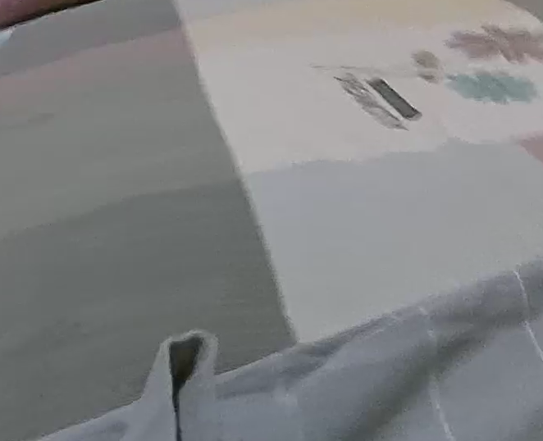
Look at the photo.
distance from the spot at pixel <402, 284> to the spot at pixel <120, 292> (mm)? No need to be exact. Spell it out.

one hundred twenty-five millimetres

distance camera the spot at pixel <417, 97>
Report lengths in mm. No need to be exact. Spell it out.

four hundred eighteen millimetres

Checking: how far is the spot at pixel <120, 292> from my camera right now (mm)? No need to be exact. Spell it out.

two hundred seventy-one millimetres

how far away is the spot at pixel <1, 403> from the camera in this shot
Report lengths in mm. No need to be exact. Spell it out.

two hundred twenty-two millimetres

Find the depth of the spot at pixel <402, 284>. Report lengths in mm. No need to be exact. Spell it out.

two hundred fifty-three millimetres

